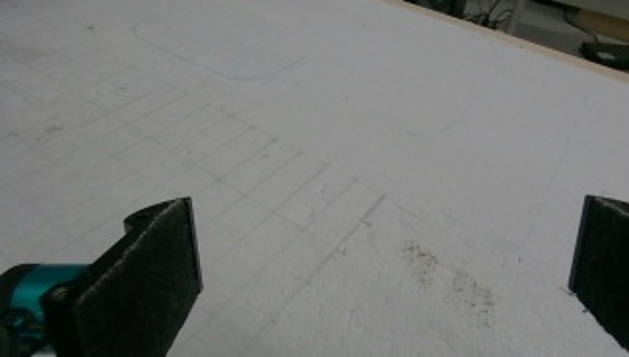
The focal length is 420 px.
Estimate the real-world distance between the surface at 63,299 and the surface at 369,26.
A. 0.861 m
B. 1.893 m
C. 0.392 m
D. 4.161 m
C
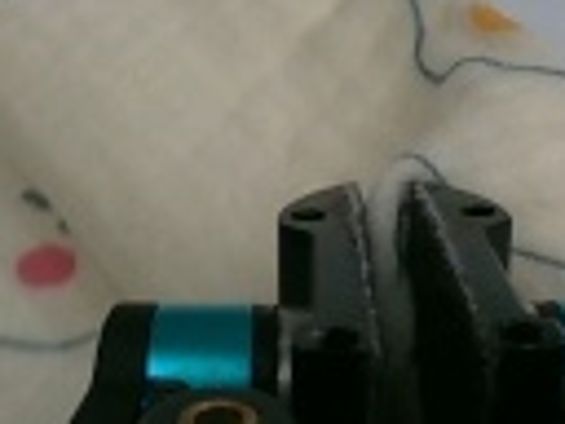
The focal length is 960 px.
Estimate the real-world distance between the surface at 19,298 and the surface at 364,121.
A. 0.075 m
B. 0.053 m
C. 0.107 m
B
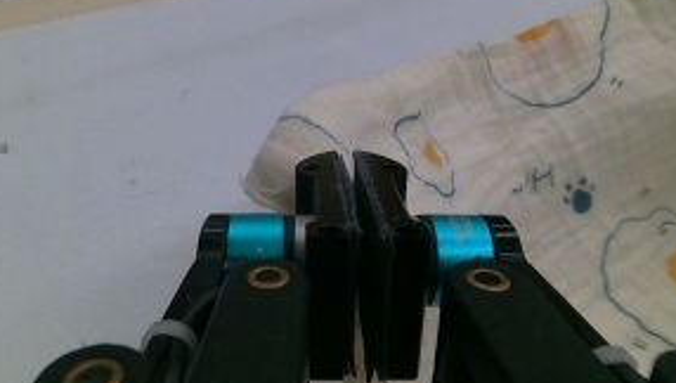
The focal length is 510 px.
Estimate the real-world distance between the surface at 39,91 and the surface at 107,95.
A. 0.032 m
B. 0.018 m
A
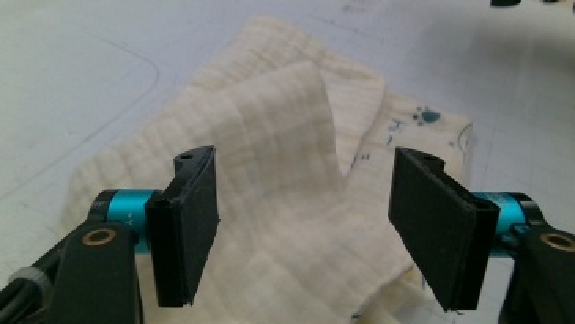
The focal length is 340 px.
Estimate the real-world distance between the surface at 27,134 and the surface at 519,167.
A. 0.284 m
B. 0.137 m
A
